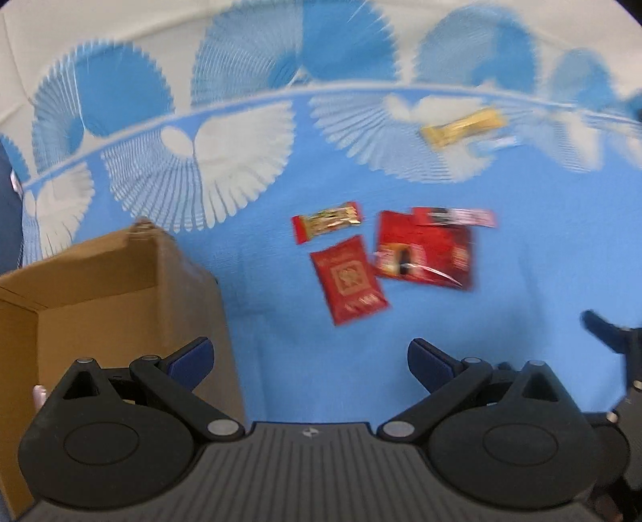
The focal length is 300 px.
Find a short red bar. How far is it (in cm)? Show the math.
Position in the image: (327, 222)
Edge pixels: (293, 231), (360, 213)
Span in pixels = √((360 - 293)² + (231 - 213)²) = 69 px
Physical span ≈ 7.3 cm
Distance = focal length × physical span / span in pixels = 300 × 7.3 / 69 = 31.7 cm
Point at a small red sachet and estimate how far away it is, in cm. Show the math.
Position in the image: (349, 279)
Edge pixels: (334, 245), (362, 317)
Span in pixels = √((362 - 334)² + (317 - 245)²) = 77 px
Physical span ≈ 7.7 cm
Distance = focal length × physical span / span in pixels = 300 × 7.7 / 77 = 30.0 cm
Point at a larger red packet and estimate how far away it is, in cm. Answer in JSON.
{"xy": [423, 253], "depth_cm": 29.0}
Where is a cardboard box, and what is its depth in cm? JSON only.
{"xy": [104, 289], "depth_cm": 24.8}
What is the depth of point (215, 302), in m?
0.27
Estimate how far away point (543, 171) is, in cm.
31.5
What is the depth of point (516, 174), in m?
0.32
